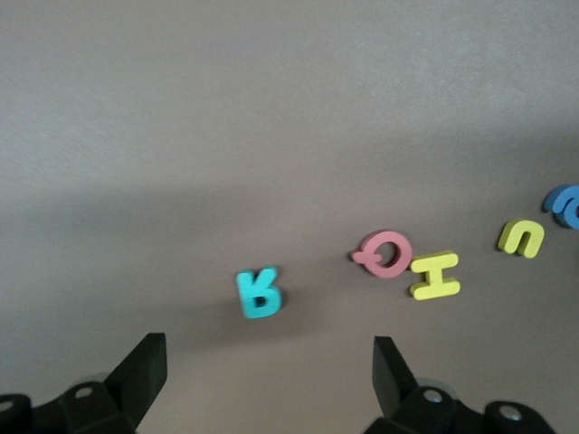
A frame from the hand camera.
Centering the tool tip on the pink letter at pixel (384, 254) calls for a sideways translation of 7.2 cm to the right.
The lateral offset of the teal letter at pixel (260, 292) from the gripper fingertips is 1.1 cm to the left.
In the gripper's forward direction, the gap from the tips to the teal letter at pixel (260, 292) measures 7.2 cm.
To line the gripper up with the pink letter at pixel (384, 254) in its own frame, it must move 3.3 cm up.
